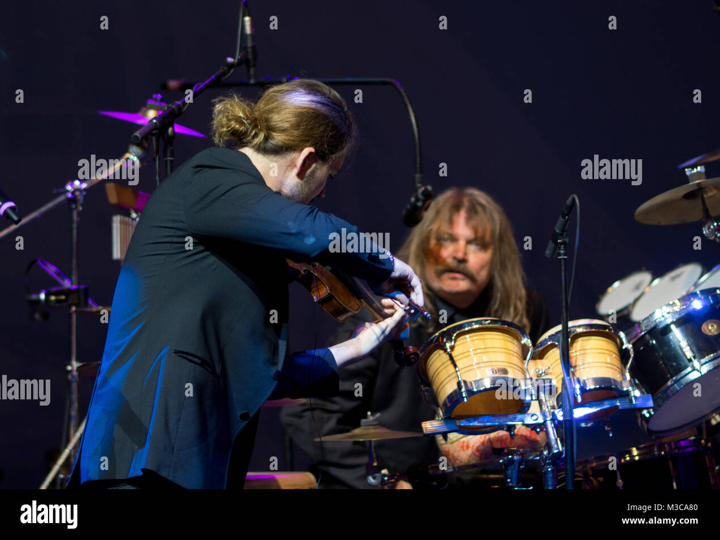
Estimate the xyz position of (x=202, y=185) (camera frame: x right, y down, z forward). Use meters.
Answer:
(-0.41, -0.22, 3.58)

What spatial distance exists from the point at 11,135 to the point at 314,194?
508 centimetres

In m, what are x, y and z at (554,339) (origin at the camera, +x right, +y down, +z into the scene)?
(0.78, 0.28, 5.53)

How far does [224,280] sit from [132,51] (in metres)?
5.81

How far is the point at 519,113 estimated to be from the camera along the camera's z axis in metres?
9.56

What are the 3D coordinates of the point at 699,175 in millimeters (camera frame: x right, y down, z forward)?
(1593, -441, 6509)

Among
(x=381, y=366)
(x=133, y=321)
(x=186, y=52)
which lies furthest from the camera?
(x=186, y=52)

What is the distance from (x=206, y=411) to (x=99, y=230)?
6.12m

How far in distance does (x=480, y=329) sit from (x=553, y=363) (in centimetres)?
40

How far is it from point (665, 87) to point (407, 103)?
3948mm

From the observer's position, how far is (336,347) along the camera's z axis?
14.3ft

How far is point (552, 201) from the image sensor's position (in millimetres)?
9555

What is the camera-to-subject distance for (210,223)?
136 inches

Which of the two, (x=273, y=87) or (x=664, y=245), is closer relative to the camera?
(x=273, y=87)

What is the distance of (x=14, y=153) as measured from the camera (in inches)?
351

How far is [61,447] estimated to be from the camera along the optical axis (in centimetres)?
880

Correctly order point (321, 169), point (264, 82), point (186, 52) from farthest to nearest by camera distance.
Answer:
point (186, 52), point (264, 82), point (321, 169)

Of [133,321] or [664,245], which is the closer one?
[133,321]

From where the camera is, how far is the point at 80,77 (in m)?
8.98

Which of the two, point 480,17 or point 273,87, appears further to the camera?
point 480,17

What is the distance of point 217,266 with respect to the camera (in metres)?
3.57

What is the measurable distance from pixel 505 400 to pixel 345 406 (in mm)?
2192

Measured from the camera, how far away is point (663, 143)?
31.4 ft
